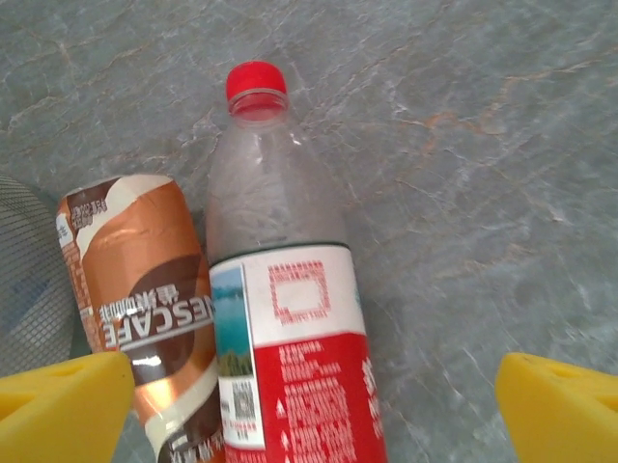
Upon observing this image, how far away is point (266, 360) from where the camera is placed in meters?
0.140

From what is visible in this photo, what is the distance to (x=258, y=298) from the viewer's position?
0.144 m

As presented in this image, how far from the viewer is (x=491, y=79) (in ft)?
0.705

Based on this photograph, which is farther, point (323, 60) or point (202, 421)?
point (323, 60)

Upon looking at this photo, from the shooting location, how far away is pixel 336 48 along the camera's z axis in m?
0.236

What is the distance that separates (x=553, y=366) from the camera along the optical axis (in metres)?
0.082

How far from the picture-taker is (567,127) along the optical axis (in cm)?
20.2

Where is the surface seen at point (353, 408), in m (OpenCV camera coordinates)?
(0.015, 0.067, 0.140)

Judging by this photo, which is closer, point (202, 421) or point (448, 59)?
point (202, 421)

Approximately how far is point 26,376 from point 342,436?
0.101m

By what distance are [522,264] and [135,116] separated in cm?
24.9

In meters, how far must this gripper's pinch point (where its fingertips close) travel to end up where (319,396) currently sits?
0.051

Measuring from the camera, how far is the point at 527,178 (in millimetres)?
199

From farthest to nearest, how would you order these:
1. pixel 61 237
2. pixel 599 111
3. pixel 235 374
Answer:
pixel 599 111 → pixel 61 237 → pixel 235 374

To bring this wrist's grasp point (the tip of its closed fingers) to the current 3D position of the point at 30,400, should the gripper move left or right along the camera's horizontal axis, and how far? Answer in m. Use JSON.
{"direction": "left", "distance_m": 0.052}

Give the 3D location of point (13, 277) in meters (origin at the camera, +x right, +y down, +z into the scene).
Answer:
(-0.137, 0.022, 0.170)

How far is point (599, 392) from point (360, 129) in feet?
0.578

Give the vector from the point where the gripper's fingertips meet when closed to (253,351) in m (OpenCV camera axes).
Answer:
(-0.023, 0.011, 0.048)

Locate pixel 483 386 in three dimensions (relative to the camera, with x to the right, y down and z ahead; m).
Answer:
(0.082, 0.076, 0.180)

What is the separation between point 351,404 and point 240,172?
0.104 m

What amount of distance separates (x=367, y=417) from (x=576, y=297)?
121 mm

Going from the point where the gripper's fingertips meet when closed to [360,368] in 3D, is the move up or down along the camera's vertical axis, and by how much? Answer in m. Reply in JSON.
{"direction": "down", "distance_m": 0.020}

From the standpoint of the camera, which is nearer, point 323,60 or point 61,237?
point 61,237

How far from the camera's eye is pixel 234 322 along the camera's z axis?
0.146m

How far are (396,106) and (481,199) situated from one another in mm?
72

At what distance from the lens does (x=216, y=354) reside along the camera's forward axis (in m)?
0.159

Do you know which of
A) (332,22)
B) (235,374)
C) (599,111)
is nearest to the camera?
(235,374)
